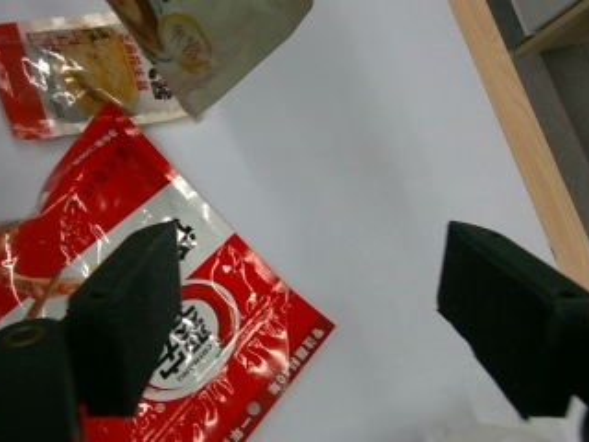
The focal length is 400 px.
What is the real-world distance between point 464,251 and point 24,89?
0.915ft

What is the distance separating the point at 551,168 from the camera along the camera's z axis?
468 millimetres

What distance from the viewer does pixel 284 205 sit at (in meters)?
0.317

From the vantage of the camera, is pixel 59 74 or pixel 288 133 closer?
pixel 59 74

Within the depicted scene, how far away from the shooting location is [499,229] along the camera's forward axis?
1.288ft

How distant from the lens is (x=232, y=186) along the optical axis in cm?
30.5

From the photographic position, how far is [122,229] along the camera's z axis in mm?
256

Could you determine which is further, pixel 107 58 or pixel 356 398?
pixel 356 398

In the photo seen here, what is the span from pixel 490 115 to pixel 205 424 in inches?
15.45

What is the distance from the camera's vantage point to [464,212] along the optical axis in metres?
0.382

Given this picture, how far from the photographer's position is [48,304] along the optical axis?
0.759 ft

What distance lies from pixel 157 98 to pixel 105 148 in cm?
5.8

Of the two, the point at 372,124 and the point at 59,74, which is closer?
the point at 59,74

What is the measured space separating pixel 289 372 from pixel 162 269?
21.0cm

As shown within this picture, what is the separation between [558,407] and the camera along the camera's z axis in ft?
0.235

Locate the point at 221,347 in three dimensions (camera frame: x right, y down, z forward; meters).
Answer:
(-0.050, 0.086, 0.270)

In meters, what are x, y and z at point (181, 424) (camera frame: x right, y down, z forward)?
(-0.071, 0.128, 0.247)
